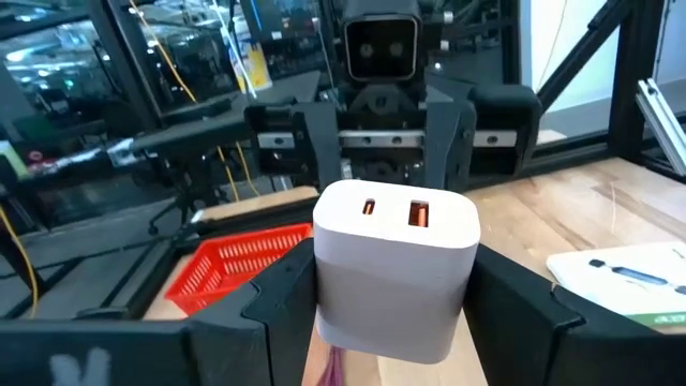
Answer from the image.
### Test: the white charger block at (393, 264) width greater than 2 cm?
yes

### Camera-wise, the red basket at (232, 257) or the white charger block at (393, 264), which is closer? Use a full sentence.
In the depth comparison of the red basket at (232, 257) and the white charger block at (393, 264), the closer one is the white charger block.

